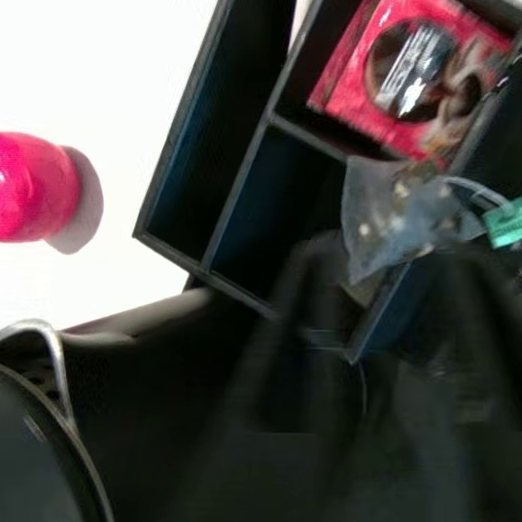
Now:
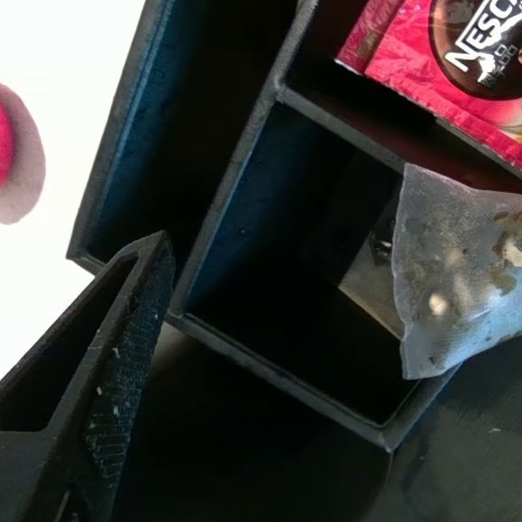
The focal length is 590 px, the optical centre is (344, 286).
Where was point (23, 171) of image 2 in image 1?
[85, 212]
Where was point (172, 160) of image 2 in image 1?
[204, 172]
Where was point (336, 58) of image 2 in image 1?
[308, 100]
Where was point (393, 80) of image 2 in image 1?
[343, 112]
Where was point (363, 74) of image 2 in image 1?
[325, 109]
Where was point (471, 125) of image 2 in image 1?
[397, 142]
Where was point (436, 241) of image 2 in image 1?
[364, 195]
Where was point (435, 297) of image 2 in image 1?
[363, 226]
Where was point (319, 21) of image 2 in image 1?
[295, 77]
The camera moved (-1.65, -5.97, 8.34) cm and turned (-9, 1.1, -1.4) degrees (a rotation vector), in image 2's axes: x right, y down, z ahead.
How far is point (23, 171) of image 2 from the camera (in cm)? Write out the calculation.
In image 1: (85, 212)
Lens distortion: small
Corrected for the turn = (85, 212) rotated by (9, -1.1, 1.4) degrees = (65, 107)
Parallax in y = 107 - 171 = -64 px
Pixels from centre = 107 - 286 = -179 px
Depth = (focal length · move down - pixels from centre · move ahead) / parallax = (590 · (-5.97) - (-179) · 8.34) / (-64) = (-3522.3 - (-1492.86)) / (-64) = -2029.44 / (-64) = 31.7 cm
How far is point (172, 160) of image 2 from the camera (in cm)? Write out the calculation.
In image 1: (204, 172)
Lens distortion: small
Corrected for the turn = (204, 172) rotated by (9, -1.1, 1.4) degrees = (189, 67)
Parallax in y = 67 - 160 = -93 px
Pixels from centre = 67 - 286 = -219 px
Depth = (focal length · move down - pixels from centre · move ahead) / parallax = (590 · (-5.97) - (-219) · 8.34) / (-93) = (-3522.3 - (-1826.46)) / (-93) = -1695.84 / (-93) = 18.2 cm
